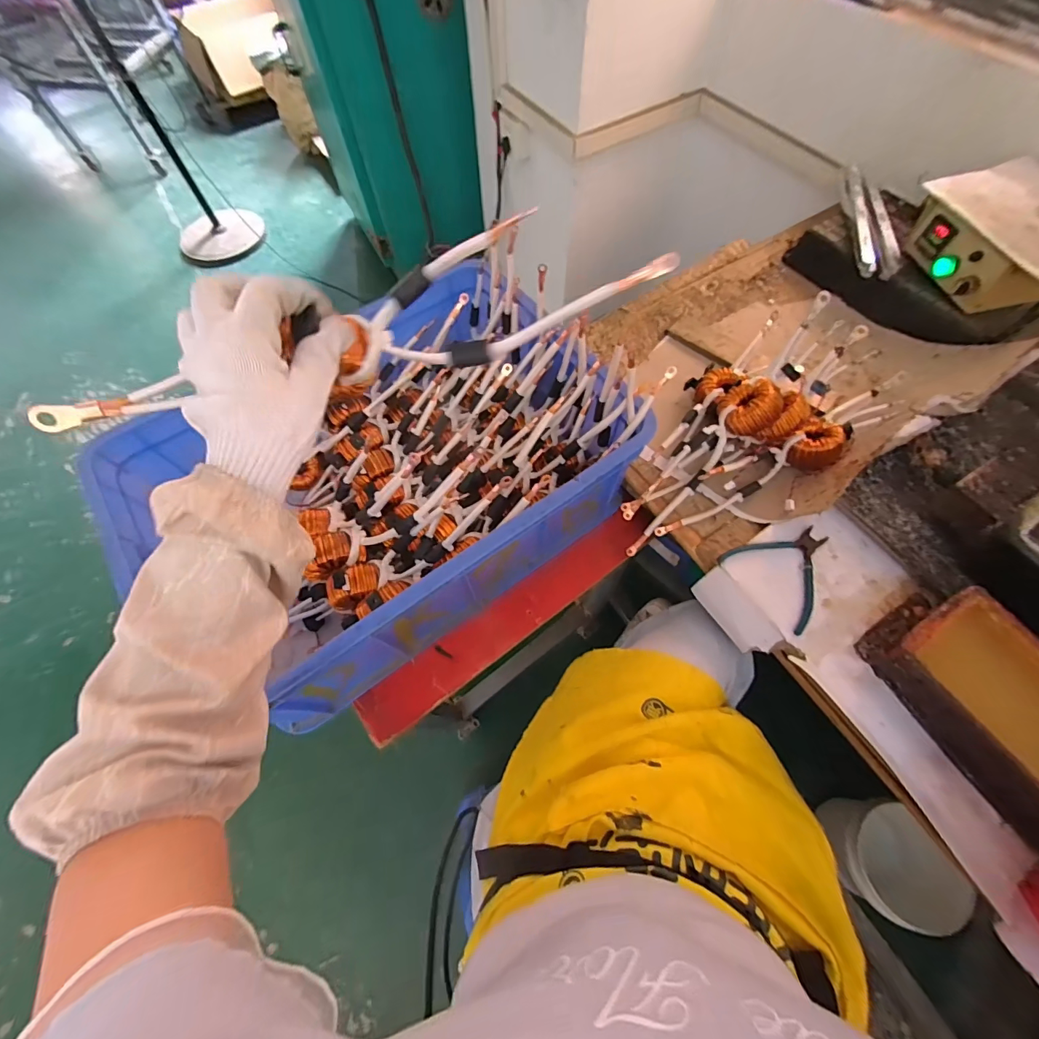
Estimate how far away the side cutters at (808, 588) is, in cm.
57.5
